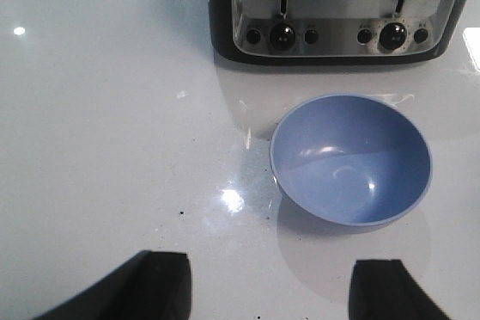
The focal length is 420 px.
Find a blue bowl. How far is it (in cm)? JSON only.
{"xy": [352, 161], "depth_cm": 40.6}
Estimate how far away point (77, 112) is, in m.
0.44
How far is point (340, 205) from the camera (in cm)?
38.3
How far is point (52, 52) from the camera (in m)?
0.48
